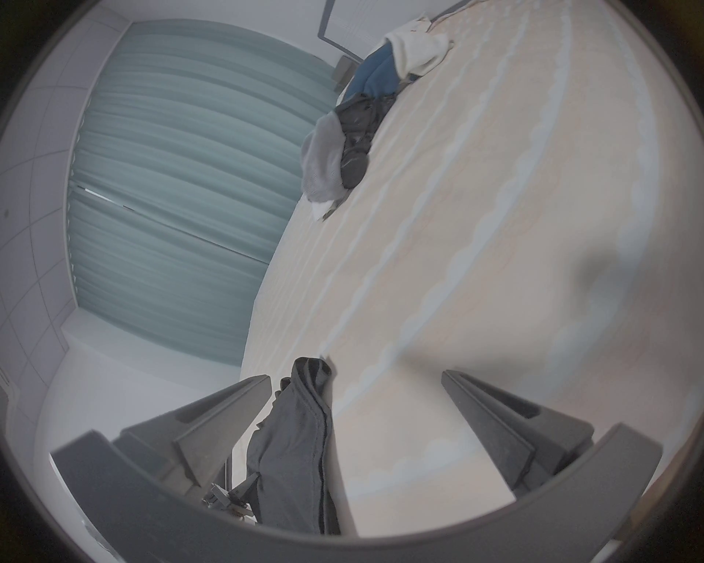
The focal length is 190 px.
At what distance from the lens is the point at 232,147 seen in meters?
1.08

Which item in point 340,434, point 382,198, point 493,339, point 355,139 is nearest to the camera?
point 493,339

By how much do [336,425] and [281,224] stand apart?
1.58 meters

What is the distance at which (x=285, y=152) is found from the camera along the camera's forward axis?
1.22 meters

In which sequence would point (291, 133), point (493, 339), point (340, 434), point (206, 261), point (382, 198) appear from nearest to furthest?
point (493, 339), point (340, 434), point (382, 198), point (291, 133), point (206, 261)

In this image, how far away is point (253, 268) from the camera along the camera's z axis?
1.61m

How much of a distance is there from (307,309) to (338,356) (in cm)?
14.2

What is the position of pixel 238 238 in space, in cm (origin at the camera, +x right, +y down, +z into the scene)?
(-95.5, -37.0, 144.3)

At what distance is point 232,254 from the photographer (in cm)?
149.4

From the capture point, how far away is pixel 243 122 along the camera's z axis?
3.296ft

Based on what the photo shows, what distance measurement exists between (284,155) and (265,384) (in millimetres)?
1592

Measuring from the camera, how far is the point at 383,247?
0.19 m

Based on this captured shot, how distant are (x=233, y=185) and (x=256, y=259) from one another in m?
0.66

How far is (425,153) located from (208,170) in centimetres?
164.9

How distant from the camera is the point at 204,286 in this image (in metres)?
1.54

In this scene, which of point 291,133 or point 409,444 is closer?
point 409,444

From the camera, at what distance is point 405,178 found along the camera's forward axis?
19.3cm

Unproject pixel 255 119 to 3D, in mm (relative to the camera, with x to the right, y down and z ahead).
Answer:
(-698, -1179, 1020)

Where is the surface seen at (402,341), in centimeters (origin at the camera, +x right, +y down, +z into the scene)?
(3.6, 4.2, 13.1)

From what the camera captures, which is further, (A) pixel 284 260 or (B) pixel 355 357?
(A) pixel 284 260

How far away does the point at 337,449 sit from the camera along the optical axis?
0.14 meters

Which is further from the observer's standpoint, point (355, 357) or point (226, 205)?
point (226, 205)

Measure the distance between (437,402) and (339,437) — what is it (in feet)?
0.35
